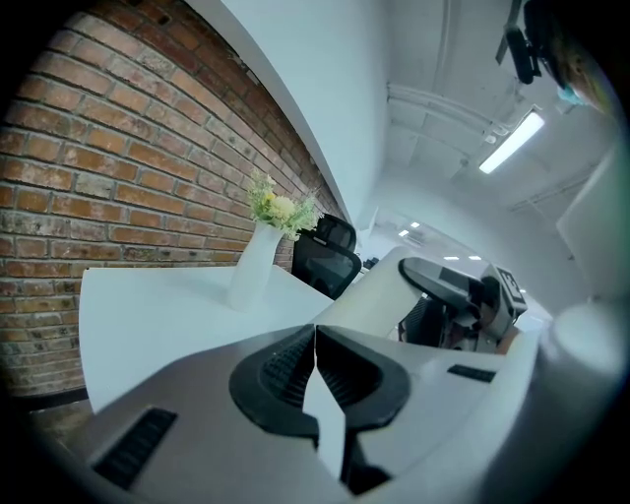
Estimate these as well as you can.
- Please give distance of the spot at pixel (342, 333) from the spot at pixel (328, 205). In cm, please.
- The distance is about 153.1 centimetres.
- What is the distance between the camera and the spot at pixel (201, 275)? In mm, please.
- 401 millimetres, roughly.
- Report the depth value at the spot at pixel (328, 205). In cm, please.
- The camera is 152.1 centimetres from the spot at pixel (328, 205).
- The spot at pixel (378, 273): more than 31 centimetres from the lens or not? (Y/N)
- N
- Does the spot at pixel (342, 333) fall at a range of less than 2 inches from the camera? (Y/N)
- N
